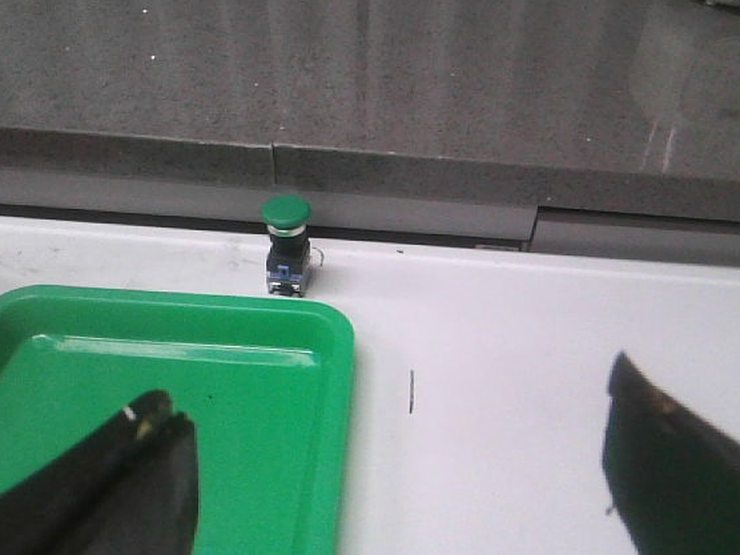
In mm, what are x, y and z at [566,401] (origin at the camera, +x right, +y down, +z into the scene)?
(137, 86, 459)

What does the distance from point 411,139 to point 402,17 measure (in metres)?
0.29

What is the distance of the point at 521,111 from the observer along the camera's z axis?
0.59 meters

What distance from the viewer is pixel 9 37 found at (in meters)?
0.66

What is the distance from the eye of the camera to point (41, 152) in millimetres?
544

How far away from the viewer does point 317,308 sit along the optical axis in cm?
47.6

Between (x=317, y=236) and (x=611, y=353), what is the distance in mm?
273

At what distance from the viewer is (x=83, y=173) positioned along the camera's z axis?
1.826 ft

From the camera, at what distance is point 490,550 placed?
378 millimetres

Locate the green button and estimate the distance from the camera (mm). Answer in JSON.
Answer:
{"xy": [286, 246], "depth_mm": 500}

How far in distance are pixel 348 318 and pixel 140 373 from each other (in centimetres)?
15.4

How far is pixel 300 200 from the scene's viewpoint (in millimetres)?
506

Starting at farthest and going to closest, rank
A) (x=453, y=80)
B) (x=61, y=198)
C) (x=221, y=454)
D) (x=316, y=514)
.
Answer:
(x=453, y=80), (x=61, y=198), (x=221, y=454), (x=316, y=514)

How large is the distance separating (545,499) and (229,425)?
0.20m

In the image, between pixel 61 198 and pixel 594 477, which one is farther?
pixel 61 198

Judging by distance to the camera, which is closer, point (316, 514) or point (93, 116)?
point (316, 514)

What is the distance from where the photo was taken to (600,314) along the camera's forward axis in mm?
525

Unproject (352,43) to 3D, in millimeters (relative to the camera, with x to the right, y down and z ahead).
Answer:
(-19, -250, 694)
